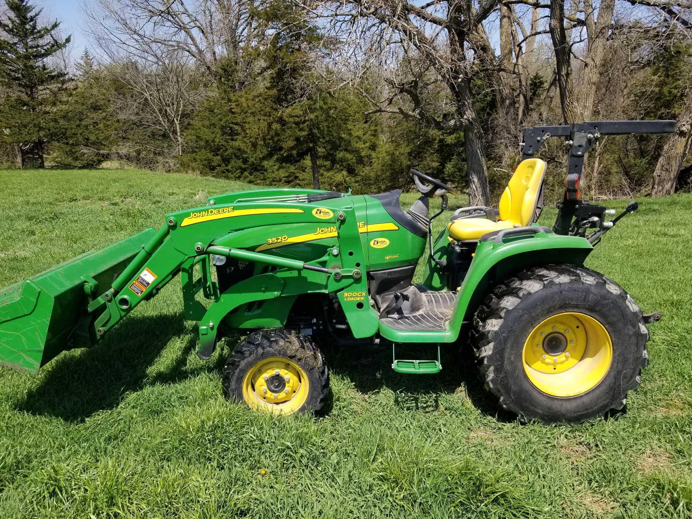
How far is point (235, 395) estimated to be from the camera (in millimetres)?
2885

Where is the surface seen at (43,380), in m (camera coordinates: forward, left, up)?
(3.40, 2.29, -0.91)

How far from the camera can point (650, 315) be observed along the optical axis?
2.91 metres

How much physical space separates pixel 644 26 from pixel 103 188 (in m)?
14.2

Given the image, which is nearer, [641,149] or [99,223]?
[99,223]

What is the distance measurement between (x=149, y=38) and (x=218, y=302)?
2988 centimetres

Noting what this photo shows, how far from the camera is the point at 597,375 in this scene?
2832 mm

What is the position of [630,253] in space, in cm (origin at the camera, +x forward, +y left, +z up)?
(646, -410, 9)

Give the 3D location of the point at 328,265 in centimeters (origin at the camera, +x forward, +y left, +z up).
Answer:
(294, 11, -4)

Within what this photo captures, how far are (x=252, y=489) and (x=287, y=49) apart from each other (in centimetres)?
1684

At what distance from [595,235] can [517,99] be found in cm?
1584

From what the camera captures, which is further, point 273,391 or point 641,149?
point 641,149

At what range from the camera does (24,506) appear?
2.19m

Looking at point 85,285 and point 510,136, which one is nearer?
point 85,285

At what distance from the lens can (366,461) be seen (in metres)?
2.47

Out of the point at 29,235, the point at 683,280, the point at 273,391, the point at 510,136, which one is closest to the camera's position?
the point at 273,391

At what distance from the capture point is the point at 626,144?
1702 centimetres

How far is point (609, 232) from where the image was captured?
793 cm

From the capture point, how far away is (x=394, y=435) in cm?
271

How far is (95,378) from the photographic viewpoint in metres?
3.46

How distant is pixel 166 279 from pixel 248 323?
2.10 feet

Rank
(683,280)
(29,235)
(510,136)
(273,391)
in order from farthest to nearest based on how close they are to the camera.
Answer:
(510,136), (29,235), (683,280), (273,391)

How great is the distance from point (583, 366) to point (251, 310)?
7.38ft
